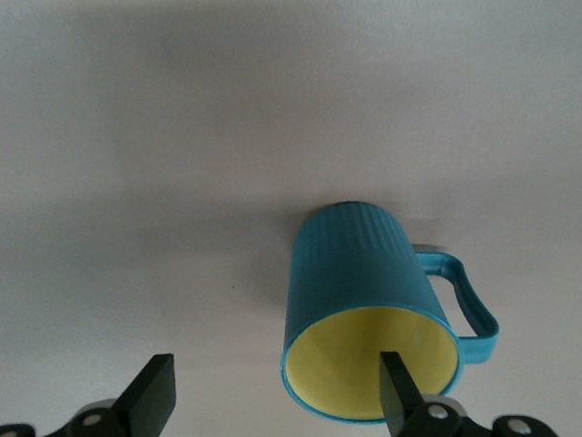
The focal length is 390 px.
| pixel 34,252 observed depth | 26.2 centimetres |
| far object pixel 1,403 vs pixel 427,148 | pixel 1,403 |
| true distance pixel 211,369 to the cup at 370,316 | 14.7 centimetres |
